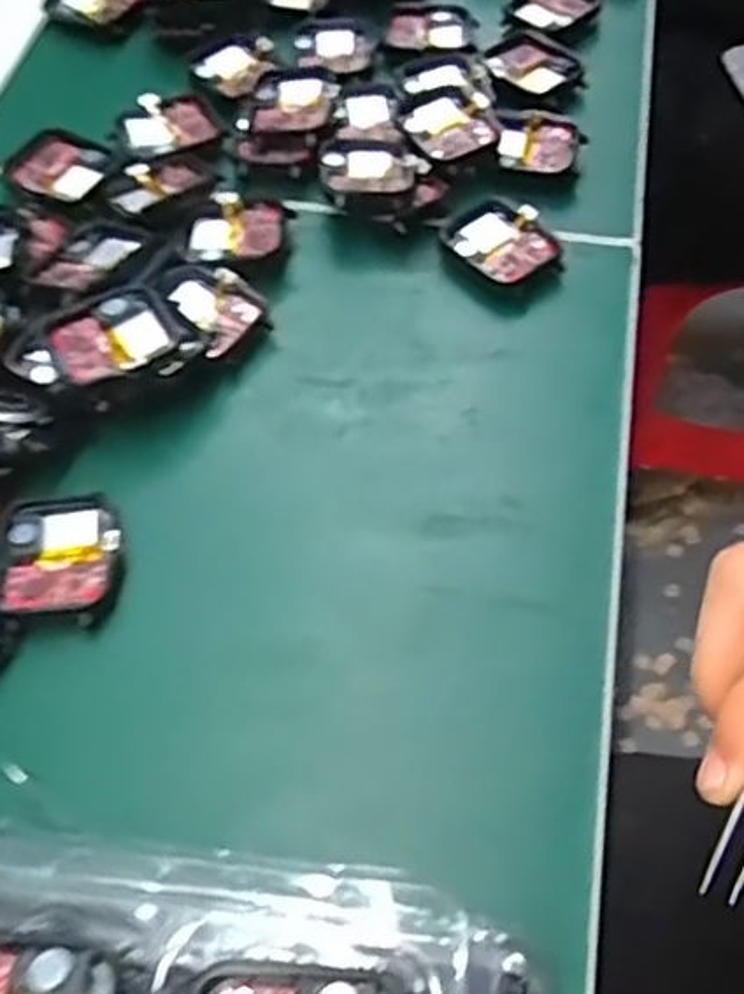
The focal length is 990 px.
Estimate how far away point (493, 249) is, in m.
0.395
